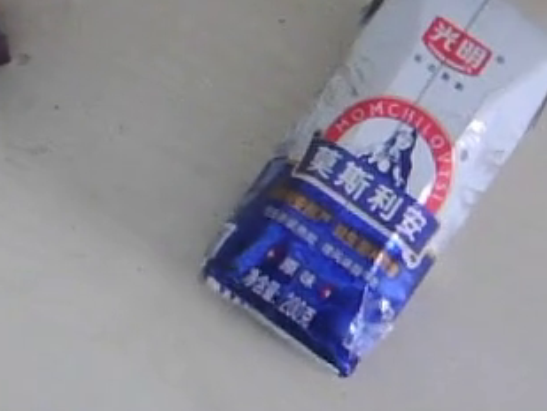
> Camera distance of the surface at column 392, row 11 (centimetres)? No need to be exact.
22
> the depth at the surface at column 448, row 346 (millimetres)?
253
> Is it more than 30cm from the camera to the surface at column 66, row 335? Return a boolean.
False
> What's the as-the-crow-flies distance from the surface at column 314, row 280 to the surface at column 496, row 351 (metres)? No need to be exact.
0.08
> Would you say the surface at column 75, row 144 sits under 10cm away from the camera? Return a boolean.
False
